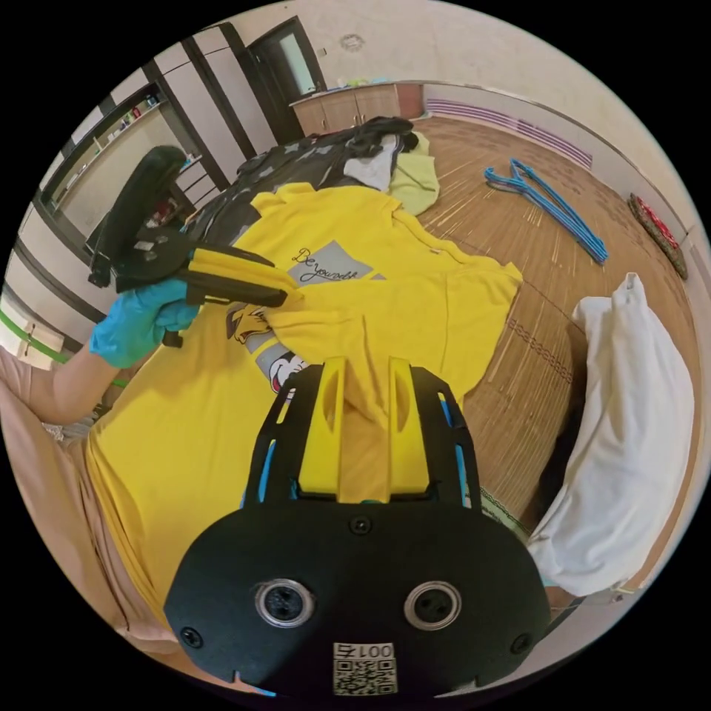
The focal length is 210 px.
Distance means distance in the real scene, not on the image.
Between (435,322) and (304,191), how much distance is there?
1.123 ft

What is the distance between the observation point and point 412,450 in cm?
6.8

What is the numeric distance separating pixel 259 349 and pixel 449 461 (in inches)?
8.03

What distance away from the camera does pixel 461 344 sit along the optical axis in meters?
0.20

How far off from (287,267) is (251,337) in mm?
110

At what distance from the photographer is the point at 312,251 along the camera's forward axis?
0.861 ft

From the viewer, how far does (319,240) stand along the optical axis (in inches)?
10.56

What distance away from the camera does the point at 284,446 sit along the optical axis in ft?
0.23

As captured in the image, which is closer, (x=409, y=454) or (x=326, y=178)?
(x=409, y=454)

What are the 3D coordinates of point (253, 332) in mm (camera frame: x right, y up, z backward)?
(-117, 32, -216)

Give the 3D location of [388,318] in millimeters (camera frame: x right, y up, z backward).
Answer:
(32, 45, -215)

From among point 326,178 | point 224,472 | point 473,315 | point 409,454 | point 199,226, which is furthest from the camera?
point 199,226

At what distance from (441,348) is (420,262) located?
0.420 ft

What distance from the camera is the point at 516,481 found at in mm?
159

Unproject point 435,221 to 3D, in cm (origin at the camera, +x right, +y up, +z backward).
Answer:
(13.5, 24.4, -30.0)

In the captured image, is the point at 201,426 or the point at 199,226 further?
the point at 199,226

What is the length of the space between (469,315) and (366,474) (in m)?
0.20

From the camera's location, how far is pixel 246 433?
18.1 cm

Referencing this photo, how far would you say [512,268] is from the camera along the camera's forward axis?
8.46 inches

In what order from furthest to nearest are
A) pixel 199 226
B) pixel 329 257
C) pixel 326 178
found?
pixel 199 226 > pixel 326 178 > pixel 329 257

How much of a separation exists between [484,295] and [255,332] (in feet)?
0.90

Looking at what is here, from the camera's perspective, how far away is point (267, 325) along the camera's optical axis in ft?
0.71

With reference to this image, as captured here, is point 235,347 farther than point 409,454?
Yes
